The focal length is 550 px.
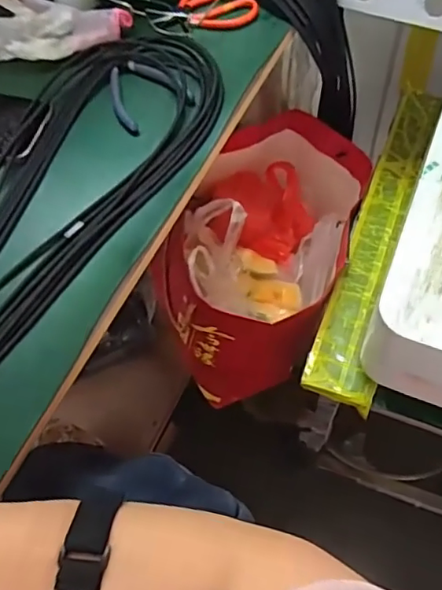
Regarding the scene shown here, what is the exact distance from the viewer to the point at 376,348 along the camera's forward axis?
57.2 centimetres

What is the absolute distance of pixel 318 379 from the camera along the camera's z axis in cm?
59.5

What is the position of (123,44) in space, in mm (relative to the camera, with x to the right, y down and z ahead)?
(-98, -256, 576)

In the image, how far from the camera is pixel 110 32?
571 mm

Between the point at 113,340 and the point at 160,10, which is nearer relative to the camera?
the point at 160,10

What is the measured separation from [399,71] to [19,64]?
0.617 metres

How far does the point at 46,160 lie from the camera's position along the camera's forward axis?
0.524 metres

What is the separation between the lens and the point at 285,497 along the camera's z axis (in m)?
1.039

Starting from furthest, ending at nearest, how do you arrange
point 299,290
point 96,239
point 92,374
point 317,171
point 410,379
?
point 92,374
point 317,171
point 299,290
point 410,379
point 96,239

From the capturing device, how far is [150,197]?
49.5 cm

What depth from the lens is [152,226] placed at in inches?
19.52

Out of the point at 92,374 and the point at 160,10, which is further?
the point at 92,374

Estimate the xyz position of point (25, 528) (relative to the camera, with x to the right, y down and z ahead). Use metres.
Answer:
(-0.107, 0.128, 0.308)

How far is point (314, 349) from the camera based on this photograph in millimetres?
619

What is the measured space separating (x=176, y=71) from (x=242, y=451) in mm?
687

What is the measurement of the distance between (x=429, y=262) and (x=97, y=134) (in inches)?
13.42

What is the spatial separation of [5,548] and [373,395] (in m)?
0.399

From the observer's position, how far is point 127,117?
535mm

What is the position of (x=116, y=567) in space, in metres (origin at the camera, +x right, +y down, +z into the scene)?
(-0.058, 0.153, 0.310)

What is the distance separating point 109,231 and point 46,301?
3.14 inches

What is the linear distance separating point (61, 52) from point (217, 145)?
0.199m

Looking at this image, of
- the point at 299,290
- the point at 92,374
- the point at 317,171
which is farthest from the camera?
the point at 92,374
